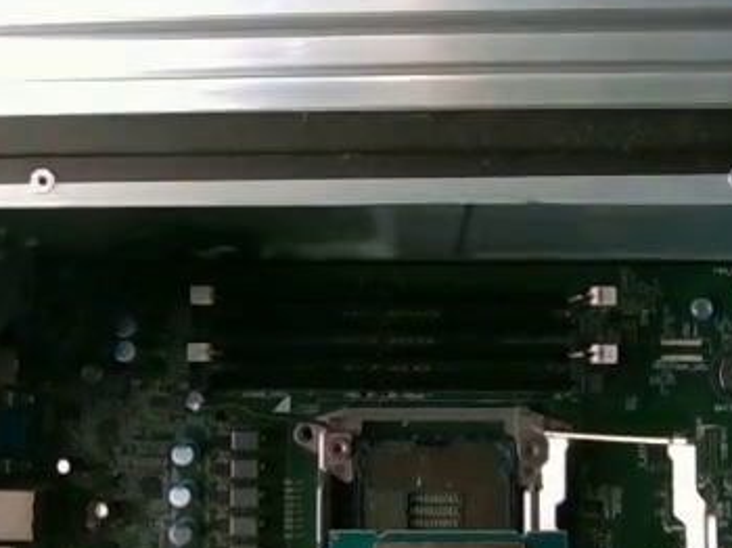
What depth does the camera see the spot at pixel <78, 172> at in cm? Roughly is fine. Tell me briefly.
Close to 17 cm.
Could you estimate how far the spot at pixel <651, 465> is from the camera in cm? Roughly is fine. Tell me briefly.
Roughly 30 cm.
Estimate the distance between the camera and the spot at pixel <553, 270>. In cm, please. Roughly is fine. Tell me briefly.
Somewhere near 31 cm.
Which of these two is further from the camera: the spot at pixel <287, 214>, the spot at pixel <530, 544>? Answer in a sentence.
The spot at pixel <287, 214> is further.
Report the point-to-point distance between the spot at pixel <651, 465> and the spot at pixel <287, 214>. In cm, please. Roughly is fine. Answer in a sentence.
That's roughly 16 cm.
